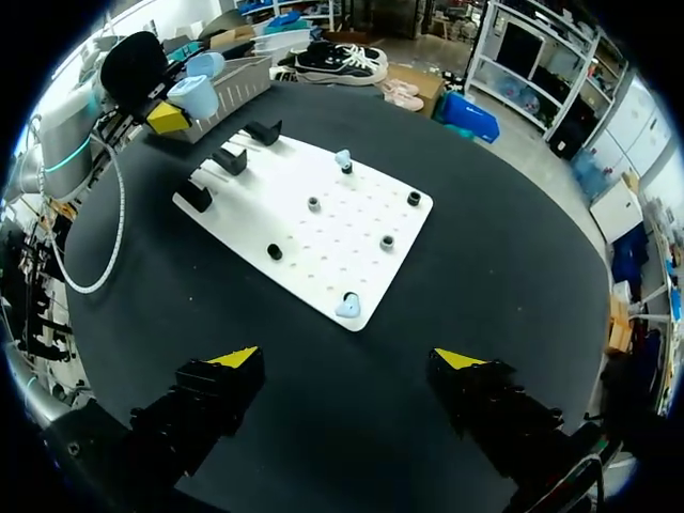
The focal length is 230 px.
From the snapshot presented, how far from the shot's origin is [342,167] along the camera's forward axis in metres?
0.209

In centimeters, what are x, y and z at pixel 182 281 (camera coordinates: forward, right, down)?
(20.0, -18.1, 1.5)

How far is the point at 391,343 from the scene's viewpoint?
181mm

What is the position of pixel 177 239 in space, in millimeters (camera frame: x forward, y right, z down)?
(218, -206, -35)

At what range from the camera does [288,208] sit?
0.218m

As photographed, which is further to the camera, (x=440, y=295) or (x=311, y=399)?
(x=440, y=295)

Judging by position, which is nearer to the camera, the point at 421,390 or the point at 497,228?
the point at 421,390

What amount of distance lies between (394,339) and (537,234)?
242 mm

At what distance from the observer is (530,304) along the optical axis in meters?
0.188

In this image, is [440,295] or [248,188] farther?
[248,188]

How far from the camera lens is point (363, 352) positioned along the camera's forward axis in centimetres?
17.9

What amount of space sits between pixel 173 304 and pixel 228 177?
0.164 meters

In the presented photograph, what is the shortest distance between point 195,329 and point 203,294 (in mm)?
38

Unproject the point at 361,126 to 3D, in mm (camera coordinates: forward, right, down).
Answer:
(280, 22, -206)

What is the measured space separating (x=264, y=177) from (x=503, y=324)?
1.001 feet

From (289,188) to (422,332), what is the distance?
7.74 inches

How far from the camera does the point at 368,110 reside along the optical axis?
0.981 feet

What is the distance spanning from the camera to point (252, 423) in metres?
0.155

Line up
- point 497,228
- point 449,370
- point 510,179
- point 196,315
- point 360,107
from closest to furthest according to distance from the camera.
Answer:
point 449,370, point 196,315, point 497,228, point 510,179, point 360,107

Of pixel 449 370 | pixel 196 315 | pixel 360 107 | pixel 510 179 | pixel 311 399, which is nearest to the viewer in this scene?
pixel 449 370

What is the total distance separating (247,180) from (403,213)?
18.2 centimetres

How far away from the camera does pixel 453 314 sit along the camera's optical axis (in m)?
0.188

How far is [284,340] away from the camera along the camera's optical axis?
0.597 feet
